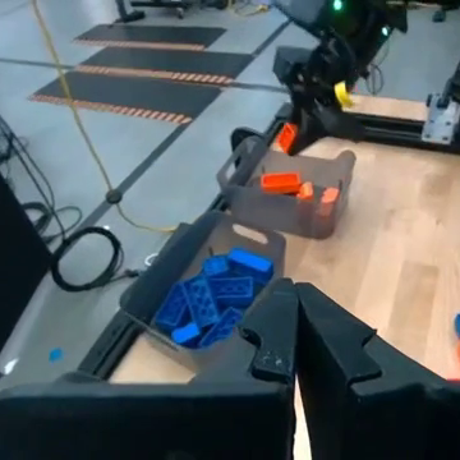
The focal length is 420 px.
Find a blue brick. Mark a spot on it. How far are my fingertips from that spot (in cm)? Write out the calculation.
Where the fingertips would meet: at (294, 306), depth ≈ 11.0 cm
Blue brick: at (197, 288), depth ≈ 54.5 cm
Ahead = object depth - fingertip depth = 54.5 - 11.0 = 43.5 cm
Right of the fingertips ≈ -8.8 cm
Down from the fingertips ≈ 5.2 cm
Straight-line distance = √(ahead² + right² + down²) = √(43.5² + (-8.8)² + 5.2²) = 44.7 cm
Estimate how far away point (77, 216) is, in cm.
204.1
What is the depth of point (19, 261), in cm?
162.5
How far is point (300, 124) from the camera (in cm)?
57.1
